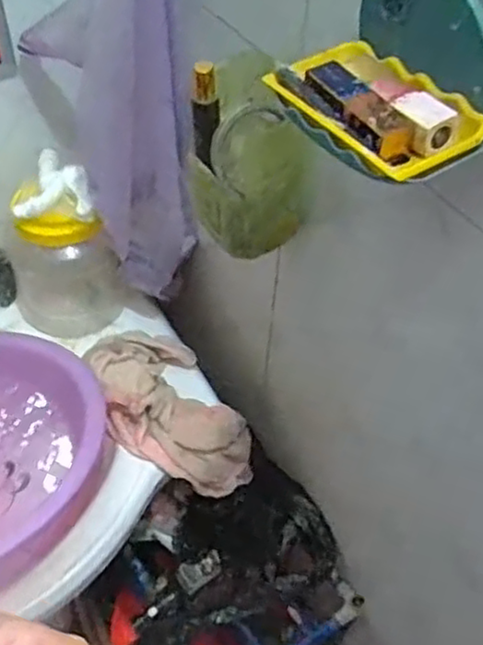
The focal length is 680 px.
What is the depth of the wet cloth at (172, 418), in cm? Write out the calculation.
Edge pixels: (107, 337), (230, 494)
True span ~ 22.9 cm
Span in pixels = sqrt((230 - 107)**2 + (494 - 337)**2) = 199 px
Depth = focal length * true span / span in pixels = 680 * 22.9 / 199 = 78.3 cm
